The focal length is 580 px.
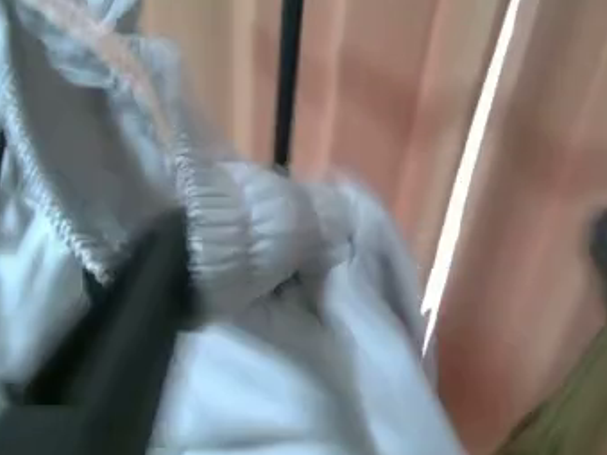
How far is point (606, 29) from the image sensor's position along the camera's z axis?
53.5cm

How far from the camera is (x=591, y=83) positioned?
57.0 centimetres

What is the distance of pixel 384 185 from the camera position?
77.5 cm

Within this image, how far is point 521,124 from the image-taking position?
63.2 cm

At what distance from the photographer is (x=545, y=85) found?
23.44 inches

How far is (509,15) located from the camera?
573 mm
